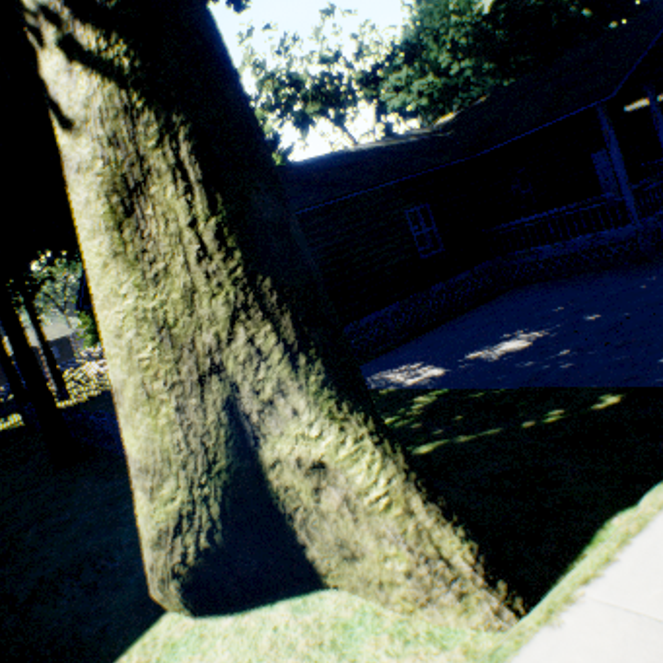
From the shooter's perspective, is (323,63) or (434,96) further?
(323,63)

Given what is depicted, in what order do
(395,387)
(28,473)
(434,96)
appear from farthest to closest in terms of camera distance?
(434,96), (28,473), (395,387)

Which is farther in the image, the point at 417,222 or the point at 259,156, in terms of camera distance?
the point at 417,222

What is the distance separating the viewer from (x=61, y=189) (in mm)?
25895

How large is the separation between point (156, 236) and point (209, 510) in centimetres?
297

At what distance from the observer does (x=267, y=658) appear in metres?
5.74

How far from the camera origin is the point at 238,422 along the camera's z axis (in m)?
6.50

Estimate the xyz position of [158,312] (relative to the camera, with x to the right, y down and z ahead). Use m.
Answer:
(-1.90, -0.22, 6.61)

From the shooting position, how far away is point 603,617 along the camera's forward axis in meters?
4.79

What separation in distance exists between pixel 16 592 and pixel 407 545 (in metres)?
6.96

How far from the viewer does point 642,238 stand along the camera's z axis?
56.2 feet

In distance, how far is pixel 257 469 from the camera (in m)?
6.52

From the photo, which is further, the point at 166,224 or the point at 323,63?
the point at 323,63

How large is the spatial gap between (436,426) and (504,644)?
5.51 meters

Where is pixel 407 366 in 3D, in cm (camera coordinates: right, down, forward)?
(174, 80, 1506)

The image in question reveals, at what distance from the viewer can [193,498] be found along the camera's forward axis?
6590mm

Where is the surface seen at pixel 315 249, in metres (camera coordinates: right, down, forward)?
(-0.49, -2.30, 17.24)

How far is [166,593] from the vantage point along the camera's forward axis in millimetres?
6871

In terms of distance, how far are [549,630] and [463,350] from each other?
33.1ft

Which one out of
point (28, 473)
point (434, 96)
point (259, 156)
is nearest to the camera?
point (259, 156)

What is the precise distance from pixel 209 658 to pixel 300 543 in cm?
136

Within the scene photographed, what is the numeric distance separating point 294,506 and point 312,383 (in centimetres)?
128

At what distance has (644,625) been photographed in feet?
15.1
